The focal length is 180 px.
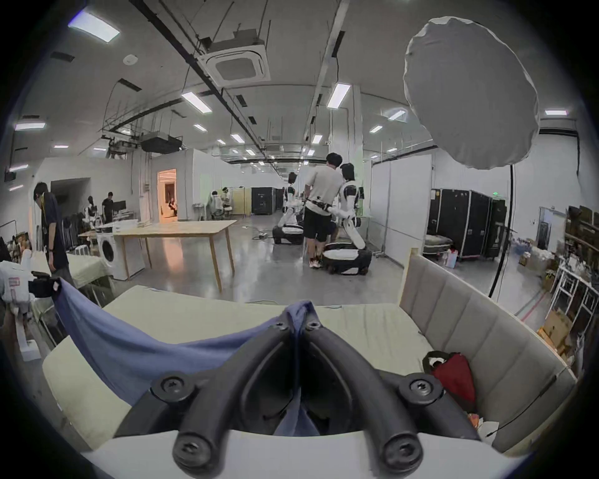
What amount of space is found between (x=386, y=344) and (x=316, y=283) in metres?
1.548

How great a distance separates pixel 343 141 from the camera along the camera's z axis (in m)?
5.094

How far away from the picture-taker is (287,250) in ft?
11.508

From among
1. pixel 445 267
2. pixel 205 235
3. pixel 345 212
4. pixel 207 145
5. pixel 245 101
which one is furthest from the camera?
pixel 207 145

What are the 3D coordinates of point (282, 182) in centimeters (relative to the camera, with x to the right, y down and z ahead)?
(-73.3, -248.5, 743.5)

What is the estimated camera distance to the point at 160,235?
1.601 m

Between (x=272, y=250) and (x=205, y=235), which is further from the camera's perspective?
(x=272, y=250)

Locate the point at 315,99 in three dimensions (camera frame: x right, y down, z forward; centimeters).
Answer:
(48.2, -425.9, 425.7)

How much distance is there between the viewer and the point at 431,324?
2.050ft

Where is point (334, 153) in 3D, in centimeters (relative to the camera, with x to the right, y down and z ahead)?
(49.9, -121.4, 229.0)

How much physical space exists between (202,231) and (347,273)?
1.901 metres

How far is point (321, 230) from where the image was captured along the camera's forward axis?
248.5cm

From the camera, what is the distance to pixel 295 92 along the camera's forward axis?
4.841 m

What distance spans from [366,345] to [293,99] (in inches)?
288.53

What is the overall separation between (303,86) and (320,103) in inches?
37.00

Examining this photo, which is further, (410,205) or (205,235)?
(410,205)

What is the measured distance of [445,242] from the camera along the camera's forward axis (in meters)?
2.873

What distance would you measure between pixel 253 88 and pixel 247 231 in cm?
506.0

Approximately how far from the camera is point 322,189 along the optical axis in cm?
218.5

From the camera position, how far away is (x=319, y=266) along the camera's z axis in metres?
2.591

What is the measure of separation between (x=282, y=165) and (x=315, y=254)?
5995mm

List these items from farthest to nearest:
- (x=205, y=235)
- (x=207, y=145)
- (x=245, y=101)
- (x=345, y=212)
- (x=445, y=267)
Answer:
(x=207, y=145) > (x=245, y=101) > (x=445, y=267) > (x=345, y=212) > (x=205, y=235)

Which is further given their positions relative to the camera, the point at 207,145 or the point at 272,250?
the point at 207,145
